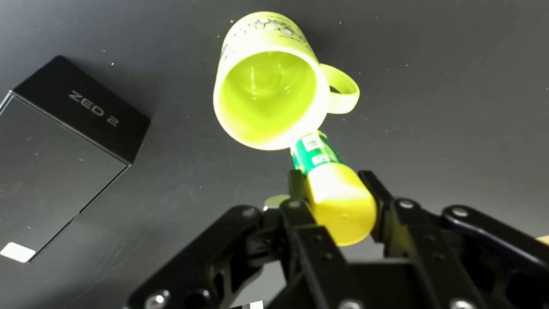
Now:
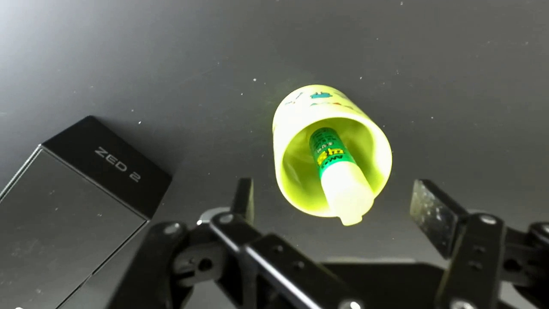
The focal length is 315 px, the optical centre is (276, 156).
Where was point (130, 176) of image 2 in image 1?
[108, 120]
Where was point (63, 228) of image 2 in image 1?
[45, 172]
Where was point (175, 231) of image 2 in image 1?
on the gripper
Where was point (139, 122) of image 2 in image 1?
[112, 64]
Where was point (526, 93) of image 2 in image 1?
[500, 43]
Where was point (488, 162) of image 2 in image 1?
[455, 109]
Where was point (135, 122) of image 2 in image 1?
[107, 63]
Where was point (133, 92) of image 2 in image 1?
[102, 32]
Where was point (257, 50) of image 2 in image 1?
out of view
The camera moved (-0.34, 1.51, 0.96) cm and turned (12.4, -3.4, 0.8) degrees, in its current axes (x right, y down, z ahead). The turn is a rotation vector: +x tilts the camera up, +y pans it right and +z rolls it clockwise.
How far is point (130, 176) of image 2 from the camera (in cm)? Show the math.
Match in image 1: (108, 120)
Lens distortion: small
With the camera's turn undone = (108, 120) rotated by (-12.4, 3.4, -0.8) degrees = (131, 191)
Disparity in y = 191 − 176 = 15 px
Pixels from centre = 191 − 156 = 35 px
Depth = (focal length × move down − pixels from centre × move ahead) / disparity = (315 × 1.51 − 35 × 0.96) / 15 = (475.65 − 33.6) / 15 = 442.05 / 15 = 29.5 cm
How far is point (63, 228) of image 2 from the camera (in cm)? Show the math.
Match in image 1: (45, 172)
Lens distortion: small
With the camera's turn undone = (45, 172) rotated by (-12.4, 3.4, -0.8) degrees = (66, 243)
Disparity in y = 243 − 228 = 15 px
Pixels from centre = 243 − 156 = 87 px
Depth = (focal length × move down − pixels from centre × move ahead) / disparity = (315 × 1.51 − 87 × 0.96) / 15 = (475.65 − 83.52) / 15 = 392.13 / 15 = 26.1 cm
